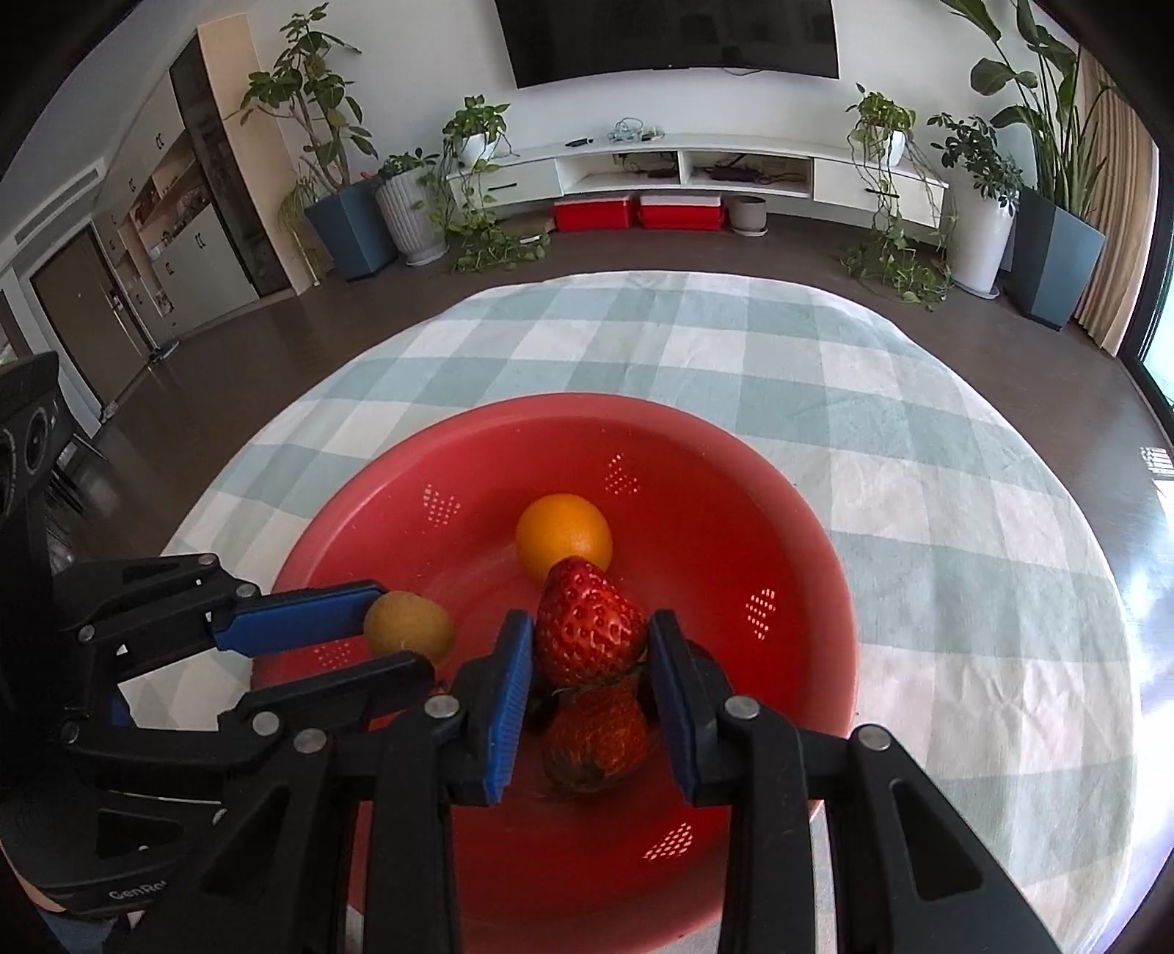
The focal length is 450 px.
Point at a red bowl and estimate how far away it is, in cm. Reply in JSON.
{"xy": [719, 541], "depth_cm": 15.7}
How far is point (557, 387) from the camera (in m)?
0.278
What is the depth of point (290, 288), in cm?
230.0
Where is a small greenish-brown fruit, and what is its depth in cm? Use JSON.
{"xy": [401, 621], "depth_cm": 11.9}
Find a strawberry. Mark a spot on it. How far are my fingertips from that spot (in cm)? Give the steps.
Where the fingertips would meet: pixel (591, 634), depth ≈ 12.9 cm
Strawberry: pixel (588, 637), depth ≈ 11.3 cm
Forward = object depth - fingertip depth = 11.3 - 12.9 = -1.6 cm
Right of the fingertips ≈ -0.1 cm
Down from the fingertips ≈ -0.4 cm
Distance = √(forward² + right² + down²) = √((-1.6)² + (-0.1)² + (-0.4)²) = 1.7 cm
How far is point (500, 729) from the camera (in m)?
0.076
